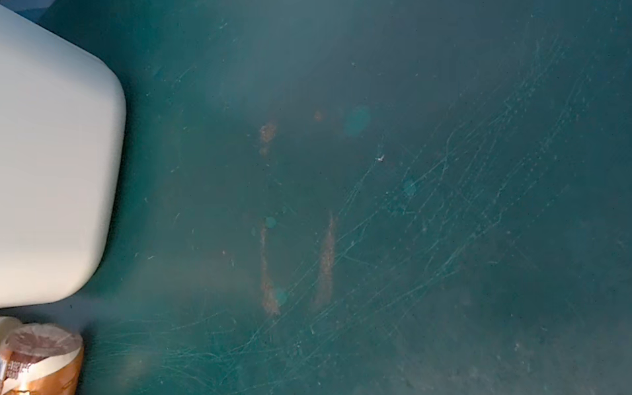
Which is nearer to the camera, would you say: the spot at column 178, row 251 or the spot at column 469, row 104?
The spot at column 469, row 104.
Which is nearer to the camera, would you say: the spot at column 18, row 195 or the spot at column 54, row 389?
The spot at column 18, row 195.
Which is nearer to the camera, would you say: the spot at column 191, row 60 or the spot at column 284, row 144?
The spot at column 284, row 144.
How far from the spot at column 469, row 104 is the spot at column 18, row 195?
29.3 cm.
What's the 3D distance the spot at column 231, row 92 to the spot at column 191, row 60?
5.6 cm.
